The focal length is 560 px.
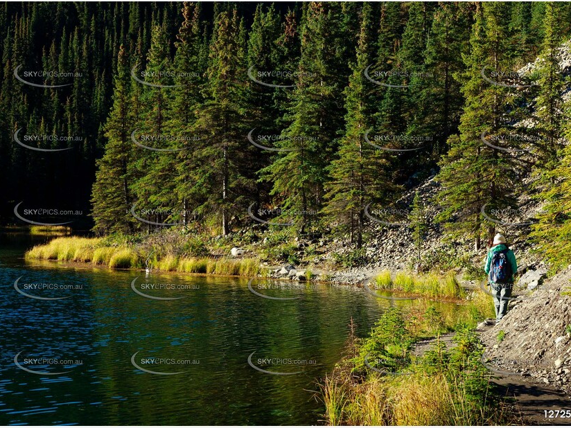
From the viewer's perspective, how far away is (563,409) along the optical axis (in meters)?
9.97

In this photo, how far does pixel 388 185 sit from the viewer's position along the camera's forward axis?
36.8 metres

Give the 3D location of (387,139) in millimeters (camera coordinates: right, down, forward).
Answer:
(7950, -5799, 43400)

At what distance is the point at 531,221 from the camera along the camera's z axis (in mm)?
33290

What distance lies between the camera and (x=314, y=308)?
938 inches

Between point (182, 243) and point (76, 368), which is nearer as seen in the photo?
point (76, 368)

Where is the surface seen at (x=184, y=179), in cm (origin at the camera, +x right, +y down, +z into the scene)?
(-918, -319, 5062)

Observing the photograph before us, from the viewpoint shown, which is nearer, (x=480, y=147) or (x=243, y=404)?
(x=243, y=404)

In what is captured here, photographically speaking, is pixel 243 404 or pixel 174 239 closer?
pixel 243 404

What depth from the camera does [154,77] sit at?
189ft

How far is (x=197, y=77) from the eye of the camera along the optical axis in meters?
53.0

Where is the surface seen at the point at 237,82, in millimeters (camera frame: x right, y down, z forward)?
(-4336, -11875, 50064)

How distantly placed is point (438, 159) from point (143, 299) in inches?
1134

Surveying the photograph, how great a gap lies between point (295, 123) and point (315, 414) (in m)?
31.6

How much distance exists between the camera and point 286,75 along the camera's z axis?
53283mm

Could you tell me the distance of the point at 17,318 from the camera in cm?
2176

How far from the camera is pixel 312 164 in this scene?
4089 centimetres

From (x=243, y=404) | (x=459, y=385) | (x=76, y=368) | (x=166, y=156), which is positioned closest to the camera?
(x=459, y=385)

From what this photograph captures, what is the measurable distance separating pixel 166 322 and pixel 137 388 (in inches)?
306

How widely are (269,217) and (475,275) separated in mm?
24082

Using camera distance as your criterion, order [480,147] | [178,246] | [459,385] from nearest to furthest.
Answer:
1. [459,385]
2. [480,147]
3. [178,246]

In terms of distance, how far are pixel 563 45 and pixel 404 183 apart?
2053 cm

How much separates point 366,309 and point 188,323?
293 inches
